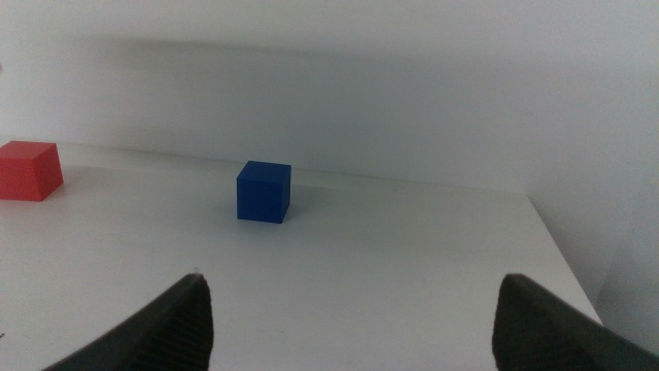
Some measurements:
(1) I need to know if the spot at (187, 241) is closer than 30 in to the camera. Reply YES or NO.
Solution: YES.
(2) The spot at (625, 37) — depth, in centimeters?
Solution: 55.0 cm.
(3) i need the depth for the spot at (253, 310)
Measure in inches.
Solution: 15.1 in.
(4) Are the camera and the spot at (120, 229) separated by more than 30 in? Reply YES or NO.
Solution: NO.
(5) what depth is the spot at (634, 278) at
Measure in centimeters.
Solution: 62.5 cm.
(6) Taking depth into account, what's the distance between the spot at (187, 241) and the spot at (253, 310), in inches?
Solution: 5.1 in.
